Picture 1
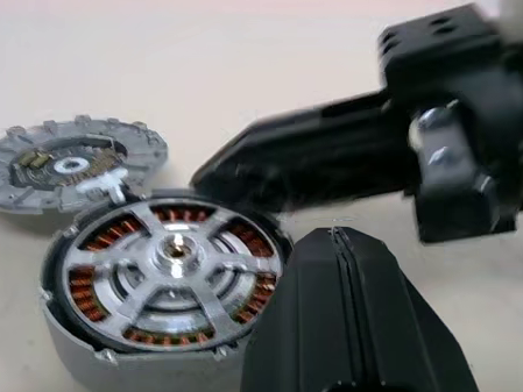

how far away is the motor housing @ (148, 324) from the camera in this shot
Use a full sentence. The image puts the motor housing @ (148, 324) at a depth of 15.4 centimeters.
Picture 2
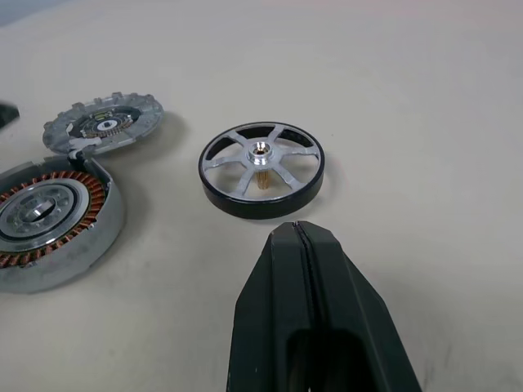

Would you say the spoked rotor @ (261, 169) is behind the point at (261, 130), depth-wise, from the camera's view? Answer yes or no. no
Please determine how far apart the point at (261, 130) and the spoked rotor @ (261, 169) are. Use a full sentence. A string stretched from the point at (261, 130) to the spoked rotor @ (261, 169) would measure 4.6 centimeters.
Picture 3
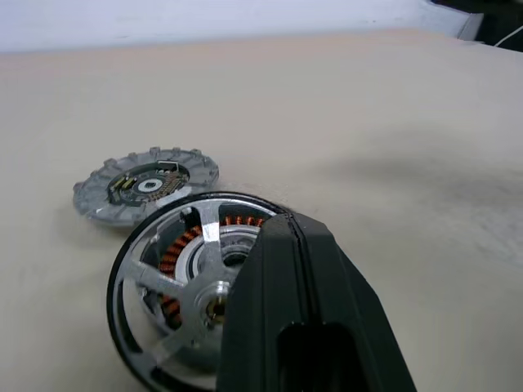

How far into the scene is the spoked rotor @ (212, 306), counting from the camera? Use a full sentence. The z-distance from the camera to the spoked rotor @ (212, 306) is 11.3 centimeters.
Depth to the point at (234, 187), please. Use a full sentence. The z-distance from the camera to the point at (234, 187) is 25.6 centimeters.
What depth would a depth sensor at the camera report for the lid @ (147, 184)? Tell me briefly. The lid @ (147, 184) appears at a camera distance of 21.9 centimeters.
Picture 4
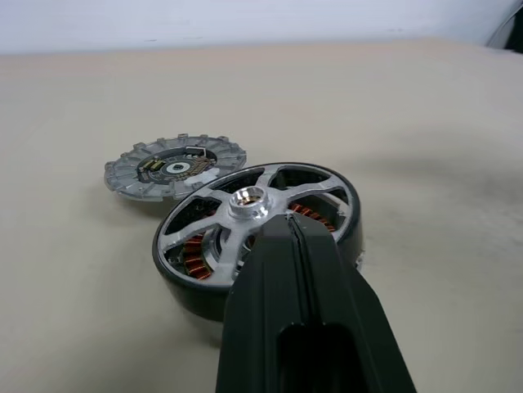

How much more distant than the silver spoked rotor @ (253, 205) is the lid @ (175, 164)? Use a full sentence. Taking the silver spoked rotor @ (253, 205) as the reference, the lid @ (175, 164) is farther away by 9.4 centimeters.
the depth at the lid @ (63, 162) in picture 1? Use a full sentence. Relative to the camera, the lid @ (63, 162) in picture 1 sits at a depth of 23.6 centimeters.
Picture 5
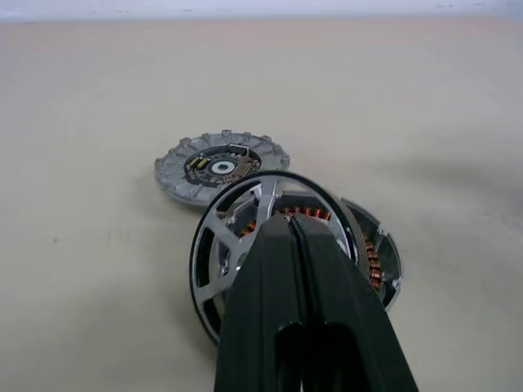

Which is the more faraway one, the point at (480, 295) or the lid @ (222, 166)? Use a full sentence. Given the point at (480, 295) and the lid @ (222, 166), the farther one from the lens is the lid @ (222, 166).
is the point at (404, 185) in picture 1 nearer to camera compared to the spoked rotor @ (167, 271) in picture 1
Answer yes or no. yes
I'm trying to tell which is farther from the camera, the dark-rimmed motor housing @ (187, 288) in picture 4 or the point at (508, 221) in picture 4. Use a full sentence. Between the dark-rimmed motor housing @ (187, 288) in picture 4 and the point at (508, 221) in picture 4, the greater distance from the camera belongs to the point at (508, 221) in picture 4.
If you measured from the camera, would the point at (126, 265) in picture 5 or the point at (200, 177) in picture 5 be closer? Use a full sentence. Comparing the point at (126, 265) in picture 5 and the point at (200, 177) in picture 5, the smaller distance from the camera belongs to the point at (126, 265) in picture 5.
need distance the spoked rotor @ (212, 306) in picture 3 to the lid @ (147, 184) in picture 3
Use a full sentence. The actual distance between the spoked rotor @ (212, 306) in picture 3 and the lid @ (147, 184) in picture 3 is close to 13.1 centimeters.
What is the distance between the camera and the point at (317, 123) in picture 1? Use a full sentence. Along the camera's viewing axis, the point at (317, 123) in picture 1 is 14.6 centimeters out.
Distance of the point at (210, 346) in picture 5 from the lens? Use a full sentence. The depth of the point at (210, 346) in picture 5 is 15.1 centimeters.
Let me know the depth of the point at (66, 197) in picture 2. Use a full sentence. The distance from the camera to the point at (66, 197) in picture 2 is 20.7 centimeters.
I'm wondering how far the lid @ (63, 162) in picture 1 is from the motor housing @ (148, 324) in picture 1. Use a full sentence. The actual distance between the motor housing @ (148, 324) in picture 1 and the lid @ (63, 162) in picture 1 is close to 11.9 centimeters.
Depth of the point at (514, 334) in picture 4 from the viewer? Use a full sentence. The camera is separated from the point at (514, 334) in picture 4 by 14.4 centimeters.
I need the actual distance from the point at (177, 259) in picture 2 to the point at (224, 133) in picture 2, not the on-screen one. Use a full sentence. Between the point at (177, 259) in picture 2 and the point at (224, 133) in picture 2, the distance is 9.8 centimeters.
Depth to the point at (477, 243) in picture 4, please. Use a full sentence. Along the camera's viewing axis, the point at (477, 243) in picture 4 is 19.3 centimeters out.
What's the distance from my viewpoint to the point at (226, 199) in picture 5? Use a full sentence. By my estimate, the point at (226, 199) in picture 5 is 14.3 centimeters from the camera.
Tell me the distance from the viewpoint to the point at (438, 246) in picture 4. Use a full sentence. Along the camera's viewing axis, the point at (438, 246) in picture 4 is 19.0 centimeters out.
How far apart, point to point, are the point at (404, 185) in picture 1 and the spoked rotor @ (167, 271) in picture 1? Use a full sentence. A straight line from the point at (404, 185) in picture 1 to the spoked rotor @ (167, 271) in picture 1 would be 9.0 centimeters long.
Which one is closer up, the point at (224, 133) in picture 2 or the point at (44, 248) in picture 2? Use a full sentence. Looking at the point at (224, 133) in picture 2 and the point at (44, 248) in picture 2, what sits nearer the lens is the point at (44, 248) in picture 2.
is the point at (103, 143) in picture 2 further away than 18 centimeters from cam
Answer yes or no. yes
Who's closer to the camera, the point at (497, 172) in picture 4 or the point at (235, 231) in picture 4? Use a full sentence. Comparing how far the point at (497, 172) in picture 4 and the point at (235, 231) in picture 4 are from the camera, the nearer is the point at (235, 231) in picture 4.
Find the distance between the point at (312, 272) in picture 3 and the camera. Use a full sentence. The camera is separated from the point at (312, 272) in picture 3 by 6.6 centimeters.
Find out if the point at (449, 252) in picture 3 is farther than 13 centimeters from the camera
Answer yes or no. yes
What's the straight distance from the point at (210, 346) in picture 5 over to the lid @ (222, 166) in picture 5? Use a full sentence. Going straight from the point at (210, 346) in picture 5 to the lid @ (222, 166) in picture 5 covers 12.4 centimeters.
